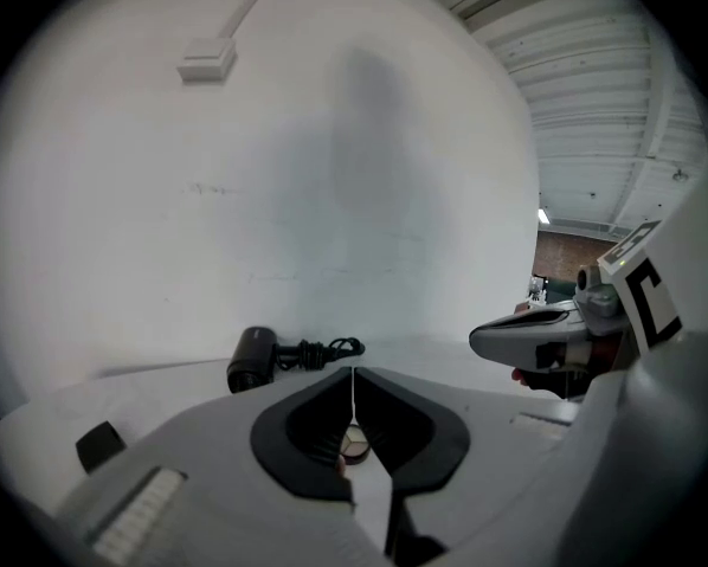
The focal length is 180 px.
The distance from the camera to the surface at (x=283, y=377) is 0.281 m.
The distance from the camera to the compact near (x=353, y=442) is 0.174 m.
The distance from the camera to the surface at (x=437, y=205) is 0.443 m.
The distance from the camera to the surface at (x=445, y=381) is 0.305 m.
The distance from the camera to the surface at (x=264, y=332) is 0.301 m.
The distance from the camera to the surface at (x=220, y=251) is 0.256 m.
